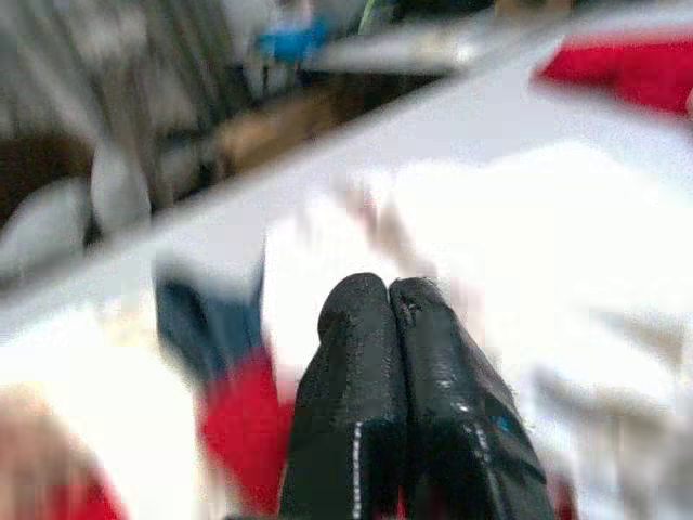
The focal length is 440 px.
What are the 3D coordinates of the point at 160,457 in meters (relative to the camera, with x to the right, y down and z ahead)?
(-0.098, 0.100, 0.222)

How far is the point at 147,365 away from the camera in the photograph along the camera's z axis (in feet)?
0.919

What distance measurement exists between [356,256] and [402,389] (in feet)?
0.663

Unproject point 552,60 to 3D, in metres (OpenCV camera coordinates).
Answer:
(0.328, -0.329, 0.707)

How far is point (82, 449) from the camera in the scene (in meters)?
0.226

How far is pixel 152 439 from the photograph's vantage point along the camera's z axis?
0.756ft

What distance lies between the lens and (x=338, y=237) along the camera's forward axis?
285 millimetres

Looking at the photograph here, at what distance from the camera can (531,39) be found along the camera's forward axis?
2.818 feet

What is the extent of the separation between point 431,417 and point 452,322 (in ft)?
0.064

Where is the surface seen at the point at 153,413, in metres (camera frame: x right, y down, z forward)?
(-0.112, 0.085, 0.244)

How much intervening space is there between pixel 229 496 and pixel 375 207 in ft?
0.602

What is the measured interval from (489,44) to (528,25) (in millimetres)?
120

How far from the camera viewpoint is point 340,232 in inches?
11.29

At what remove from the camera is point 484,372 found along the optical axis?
64 millimetres

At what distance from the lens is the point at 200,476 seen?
0.215m

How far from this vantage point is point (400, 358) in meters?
0.067

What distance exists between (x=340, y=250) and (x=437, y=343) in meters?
0.209

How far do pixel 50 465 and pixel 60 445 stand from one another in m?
0.012
